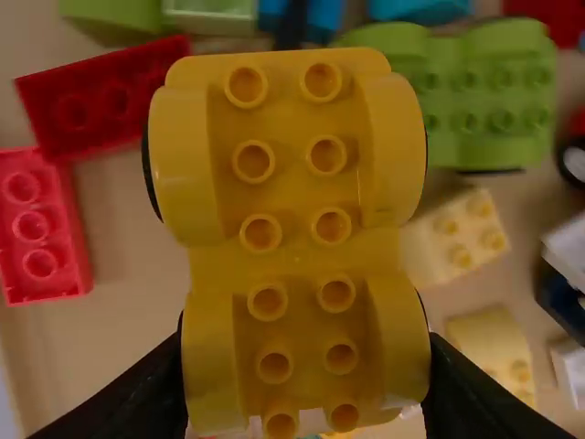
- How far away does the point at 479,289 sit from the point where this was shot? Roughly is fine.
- 18 cm.
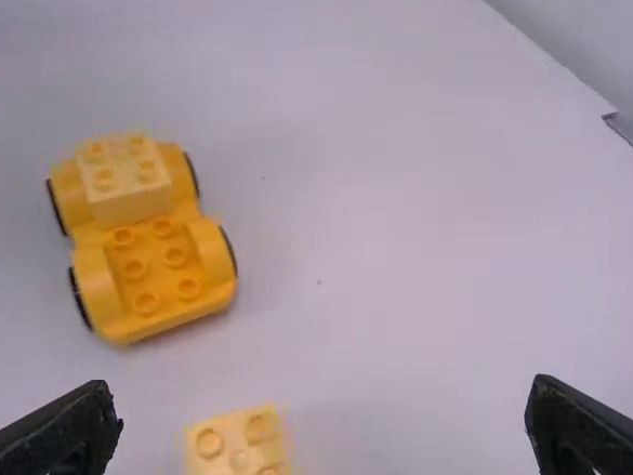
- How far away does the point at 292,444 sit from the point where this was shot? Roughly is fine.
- 16 cm.
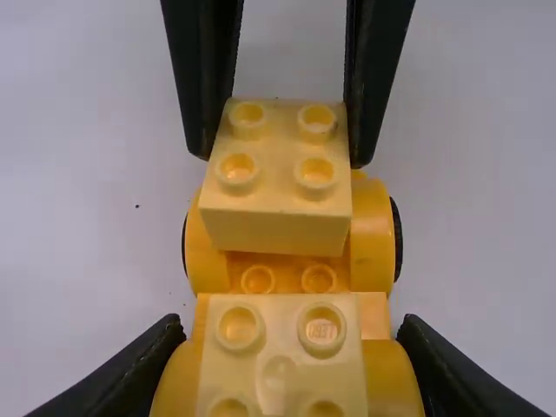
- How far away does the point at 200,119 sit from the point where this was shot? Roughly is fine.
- 8 cm.
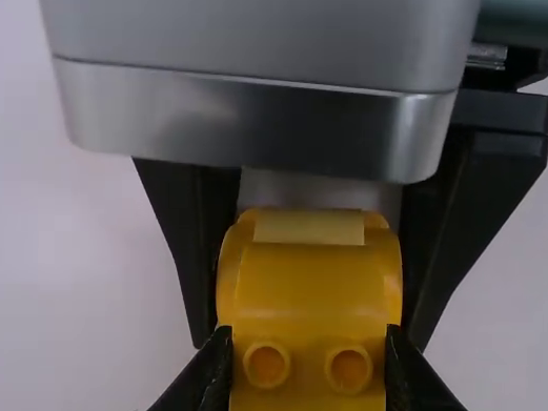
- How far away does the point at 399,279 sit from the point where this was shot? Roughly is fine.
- 10 cm.
